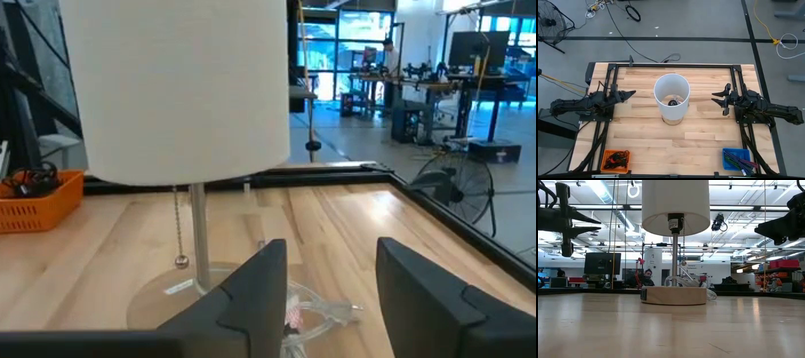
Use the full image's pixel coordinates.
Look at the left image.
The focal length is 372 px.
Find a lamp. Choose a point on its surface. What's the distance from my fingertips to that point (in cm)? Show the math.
Where the fingertips would meet: at (335, 253), depth ~ 10.9 cm
Lamp: at (190, 85), depth ~ 21.9 cm
Ahead = object depth - fingertip depth = 21.9 - 10.9 = 11.0 cm
Right of the fingertips ~ -7.6 cm
Down from the fingertips ~ -8.1 cm
Straight-line distance = sqrt(ahead**2 + right**2 + down**2) = sqrt(11.0**2 + (-7.6)**2 + (-8.1)**2) = 15.6 cm
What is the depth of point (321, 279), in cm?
44.9
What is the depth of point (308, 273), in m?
0.460
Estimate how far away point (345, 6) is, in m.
5.117
